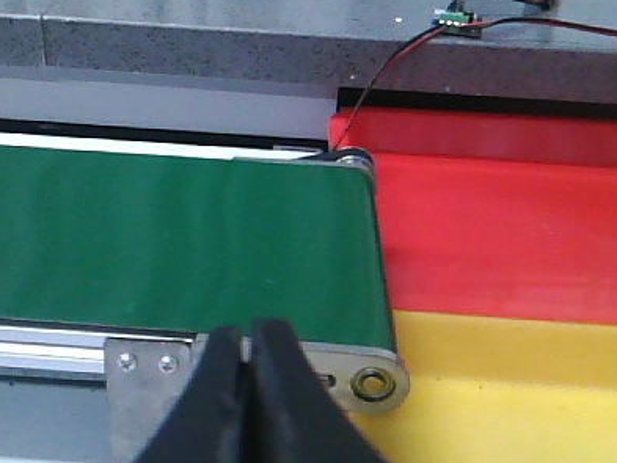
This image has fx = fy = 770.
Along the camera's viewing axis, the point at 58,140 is 22.8in out.
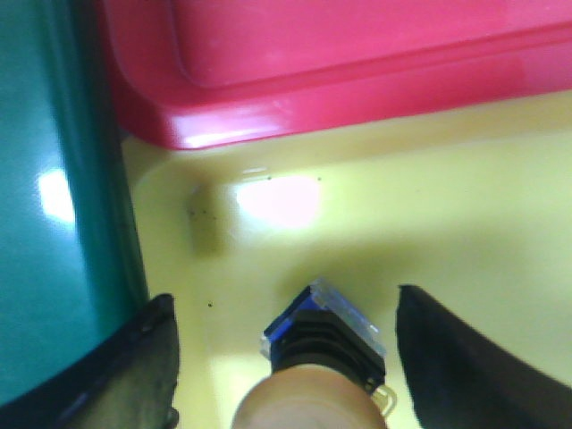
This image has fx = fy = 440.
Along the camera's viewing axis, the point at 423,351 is 3.9in out.
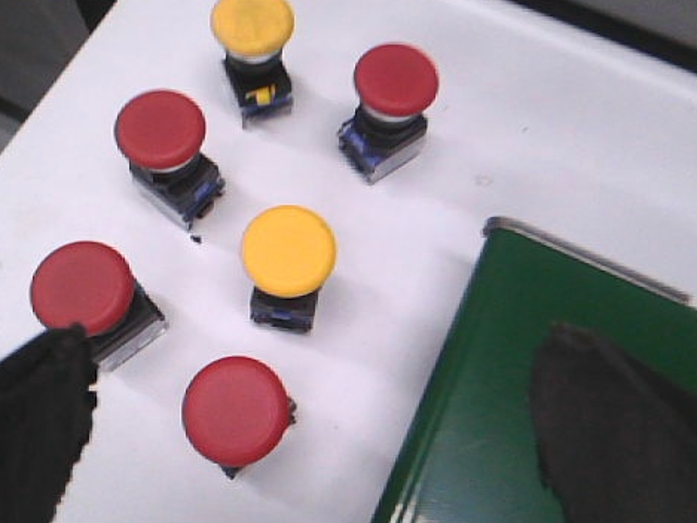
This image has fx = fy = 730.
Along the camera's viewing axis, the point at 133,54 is 15.6in out.
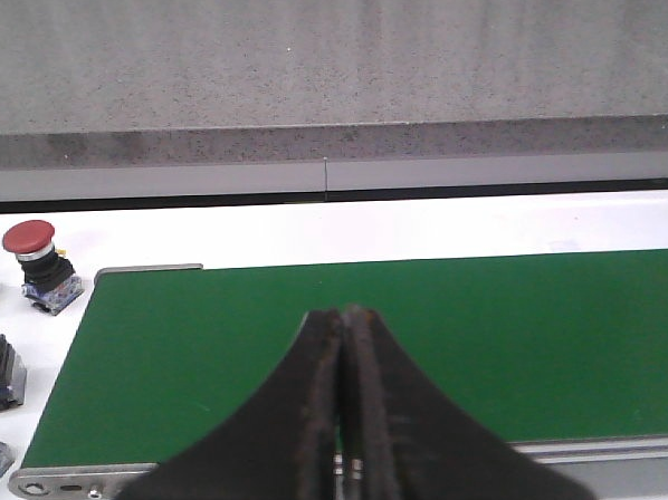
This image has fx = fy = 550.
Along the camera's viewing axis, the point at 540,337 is 14.1in out.
